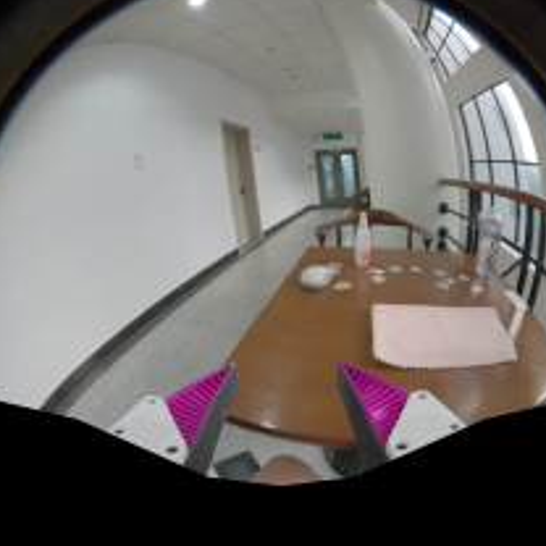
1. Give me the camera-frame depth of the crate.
No crate in view, so I can't say.
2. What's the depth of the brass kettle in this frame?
I can't find the brass kettle in this picture.
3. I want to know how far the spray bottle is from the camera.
Approximately 60.1 centimetres.
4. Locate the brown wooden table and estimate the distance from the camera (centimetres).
<316, 339>, 37.2 centimetres
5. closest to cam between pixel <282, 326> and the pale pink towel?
Pretty sure it's the pale pink towel.
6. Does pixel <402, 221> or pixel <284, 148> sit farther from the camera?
That's pixel <284, 148>.
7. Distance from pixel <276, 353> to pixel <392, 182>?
Approximately 165.1 centimetres.
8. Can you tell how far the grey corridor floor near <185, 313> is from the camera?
197.3 centimetres or so.
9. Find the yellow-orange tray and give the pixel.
I can't answer that: there isn't a yellow-orange tray in the photo.
